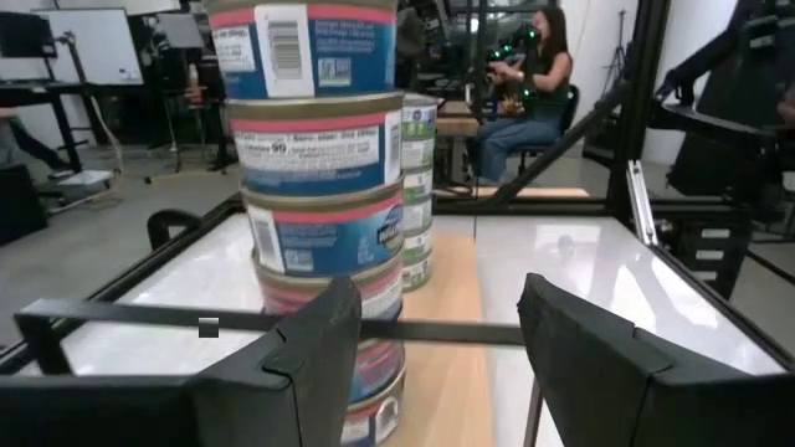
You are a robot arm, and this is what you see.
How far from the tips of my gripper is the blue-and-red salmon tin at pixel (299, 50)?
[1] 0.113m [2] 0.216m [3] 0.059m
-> 1
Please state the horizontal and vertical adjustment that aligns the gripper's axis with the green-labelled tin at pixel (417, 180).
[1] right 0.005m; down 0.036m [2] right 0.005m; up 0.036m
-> 1
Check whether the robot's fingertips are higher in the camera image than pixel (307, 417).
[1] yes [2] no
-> 1
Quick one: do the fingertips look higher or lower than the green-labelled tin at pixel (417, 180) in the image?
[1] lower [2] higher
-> 1
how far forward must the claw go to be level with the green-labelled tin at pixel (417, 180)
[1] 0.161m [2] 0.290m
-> 2
